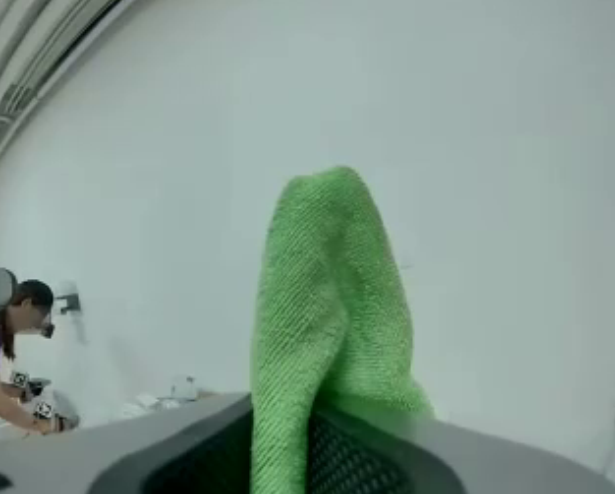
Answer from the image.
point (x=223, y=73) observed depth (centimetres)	101
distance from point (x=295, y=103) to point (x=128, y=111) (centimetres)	92
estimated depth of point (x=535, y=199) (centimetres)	64
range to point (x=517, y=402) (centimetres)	65
